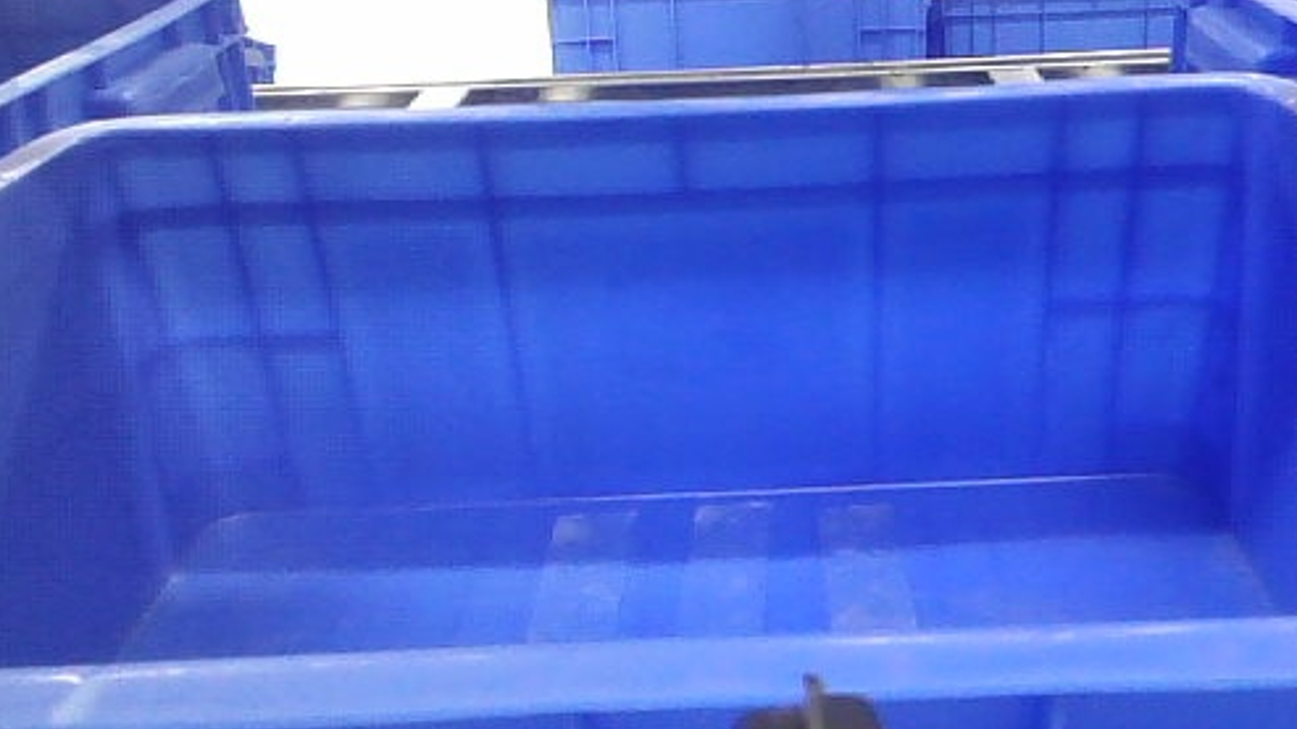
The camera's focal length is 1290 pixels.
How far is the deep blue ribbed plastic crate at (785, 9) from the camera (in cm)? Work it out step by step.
Real size ≈ 35.2 cm
Edges: (552, 19), (928, 4)
Size in pixels = √((928 - 552)² + (19 - 4)²) = 376 px
Depth = focal length × real size / size in pixels = 1290 × 35.2 / 376 = 120.8 cm
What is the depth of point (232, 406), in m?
0.478
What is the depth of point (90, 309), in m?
0.425
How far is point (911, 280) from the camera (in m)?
0.459
